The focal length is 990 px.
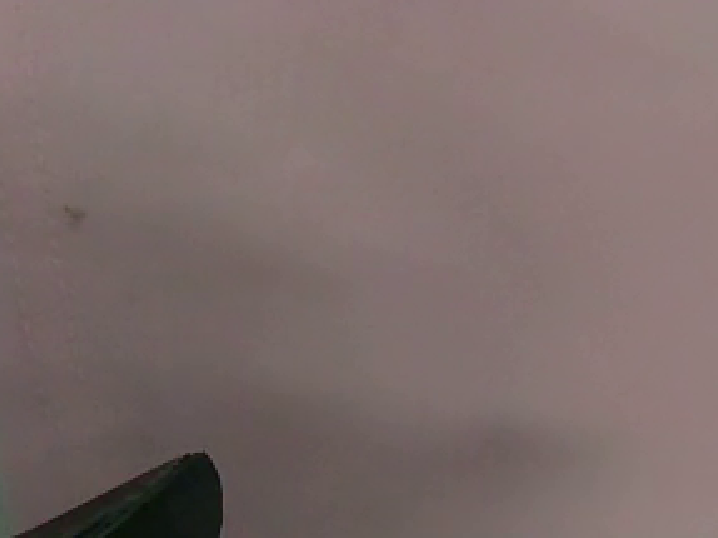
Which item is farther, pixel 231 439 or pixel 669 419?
pixel 669 419

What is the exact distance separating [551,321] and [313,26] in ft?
0.250

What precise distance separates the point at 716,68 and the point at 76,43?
0.435 ft

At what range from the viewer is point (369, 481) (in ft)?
0.649

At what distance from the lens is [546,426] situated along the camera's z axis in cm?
21.0

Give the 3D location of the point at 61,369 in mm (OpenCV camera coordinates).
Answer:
(-50, 18, 178)

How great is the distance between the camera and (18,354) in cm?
17.6

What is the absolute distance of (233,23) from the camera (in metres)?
0.183

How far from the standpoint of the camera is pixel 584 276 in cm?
21.0

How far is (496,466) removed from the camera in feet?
0.679

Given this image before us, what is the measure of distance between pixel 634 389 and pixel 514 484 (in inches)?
1.40

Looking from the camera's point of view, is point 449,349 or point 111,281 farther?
point 449,349

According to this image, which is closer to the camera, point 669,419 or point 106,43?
point 106,43

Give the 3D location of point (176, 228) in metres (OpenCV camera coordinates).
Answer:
(-0.031, -0.007, 0.182)

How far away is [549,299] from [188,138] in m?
0.079

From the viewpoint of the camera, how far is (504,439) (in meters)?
0.207

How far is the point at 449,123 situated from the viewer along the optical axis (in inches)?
7.76

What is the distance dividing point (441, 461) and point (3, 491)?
0.081 meters

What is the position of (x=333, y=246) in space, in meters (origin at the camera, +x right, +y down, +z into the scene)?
(-0.004, -0.004, 0.192)

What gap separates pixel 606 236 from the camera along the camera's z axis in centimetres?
21.1

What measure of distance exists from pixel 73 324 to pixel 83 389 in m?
0.011
